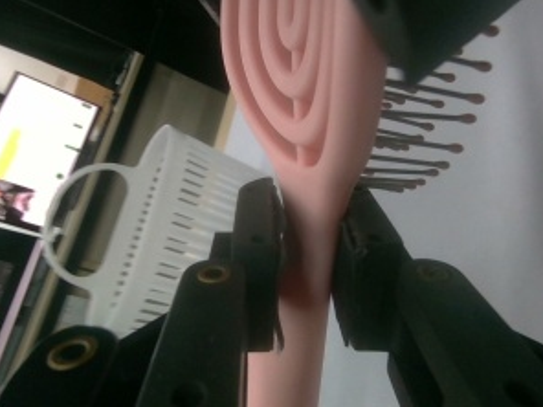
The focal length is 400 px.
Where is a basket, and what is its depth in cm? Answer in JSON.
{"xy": [186, 180], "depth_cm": 22.5}
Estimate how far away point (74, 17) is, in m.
1.151
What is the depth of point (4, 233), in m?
1.522
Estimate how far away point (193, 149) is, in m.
0.245
